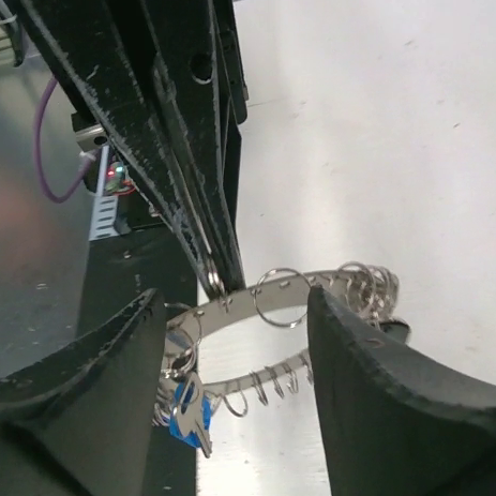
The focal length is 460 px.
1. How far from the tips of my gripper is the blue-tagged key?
Approximately 8.2 cm
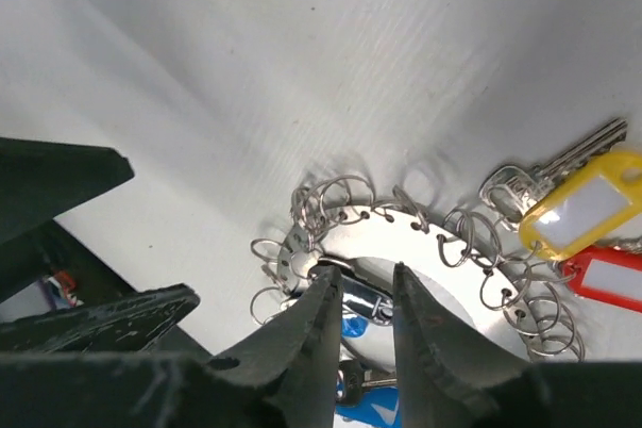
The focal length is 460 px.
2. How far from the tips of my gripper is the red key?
Approximately 8.8 cm
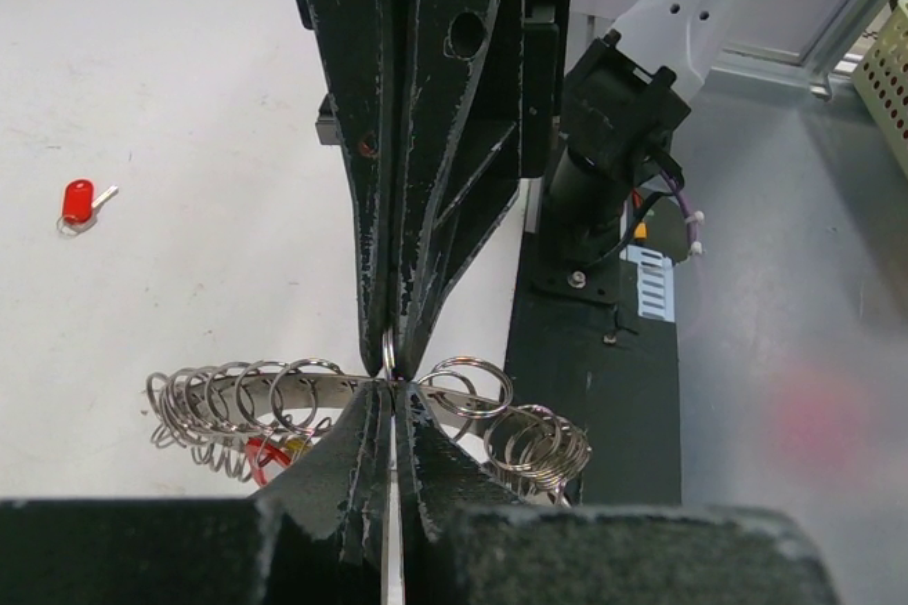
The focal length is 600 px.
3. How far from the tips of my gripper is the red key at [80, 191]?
Approximately 43.4 cm
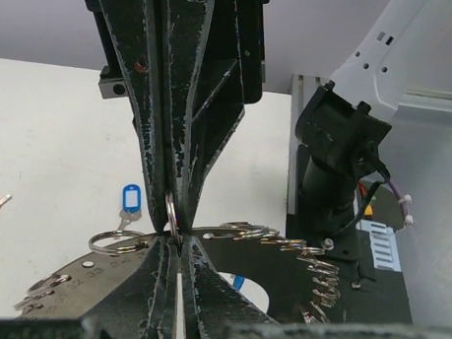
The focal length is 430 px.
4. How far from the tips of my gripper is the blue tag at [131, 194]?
Approximately 38.0 cm
